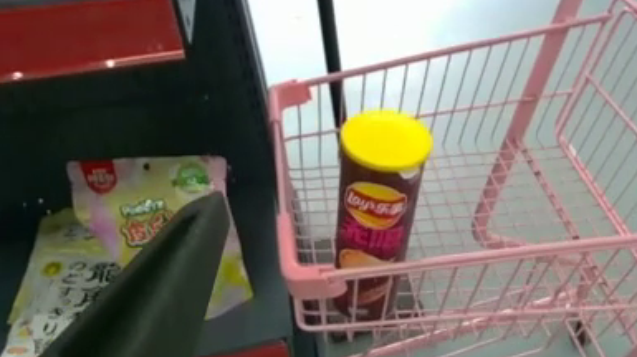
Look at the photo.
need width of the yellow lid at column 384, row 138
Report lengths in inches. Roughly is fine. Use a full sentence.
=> The yellow lid at column 384, row 138 measures 3 inches across.
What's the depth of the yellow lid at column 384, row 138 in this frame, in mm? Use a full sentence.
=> The distance between the lens and the yellow lid at column 384, row 138 is 404 millimetres.
